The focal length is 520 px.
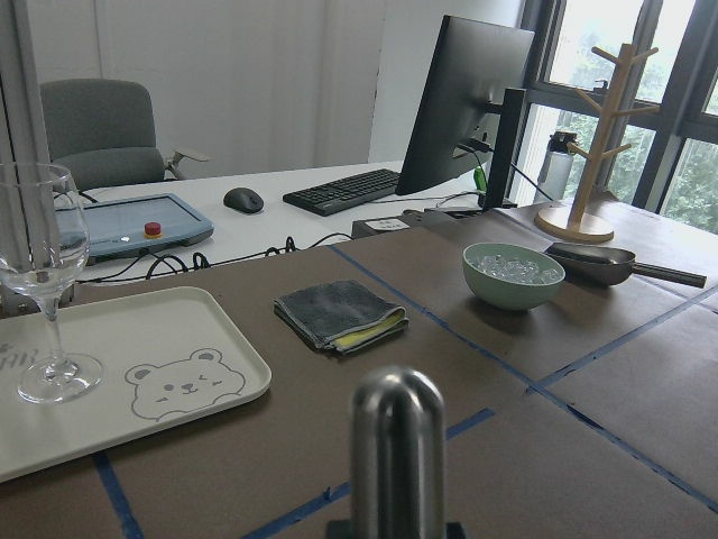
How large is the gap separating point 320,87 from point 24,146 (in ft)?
7.072

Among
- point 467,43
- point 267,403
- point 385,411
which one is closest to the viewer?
point 385,411

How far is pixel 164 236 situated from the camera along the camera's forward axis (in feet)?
3.183

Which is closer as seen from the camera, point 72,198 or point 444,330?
point 72,198

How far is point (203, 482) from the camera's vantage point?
39.7 cm

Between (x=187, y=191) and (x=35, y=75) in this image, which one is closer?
(x=35, y=75)

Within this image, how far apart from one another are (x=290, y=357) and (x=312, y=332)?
0.040m

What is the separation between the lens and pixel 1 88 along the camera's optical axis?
474 mm

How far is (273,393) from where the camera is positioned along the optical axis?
496 mm

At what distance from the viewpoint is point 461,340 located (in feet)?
2.023

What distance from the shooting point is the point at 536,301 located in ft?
2.168

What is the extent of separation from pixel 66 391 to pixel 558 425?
0.453 meters

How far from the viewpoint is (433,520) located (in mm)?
101

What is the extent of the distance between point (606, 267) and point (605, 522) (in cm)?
45.5

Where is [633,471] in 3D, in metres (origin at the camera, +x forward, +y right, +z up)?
(0.456, 0.240, -0.174)

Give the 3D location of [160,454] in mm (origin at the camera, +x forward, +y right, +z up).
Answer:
(416, -158, -145)

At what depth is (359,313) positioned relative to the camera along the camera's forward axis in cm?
61.2

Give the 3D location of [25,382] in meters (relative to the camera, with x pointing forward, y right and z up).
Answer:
(0.466, -0.299, -0.098)

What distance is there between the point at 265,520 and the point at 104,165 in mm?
1870

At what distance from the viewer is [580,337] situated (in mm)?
651

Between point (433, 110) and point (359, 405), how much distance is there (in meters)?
0.884

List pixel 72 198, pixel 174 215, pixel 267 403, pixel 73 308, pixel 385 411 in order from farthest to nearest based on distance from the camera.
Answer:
1. pixel 174 215
2. pixel 73 308
3. pixel 267 403
4. pixel 72 198
5. pixel 385 411

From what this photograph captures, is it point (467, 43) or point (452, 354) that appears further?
point (467, 43)
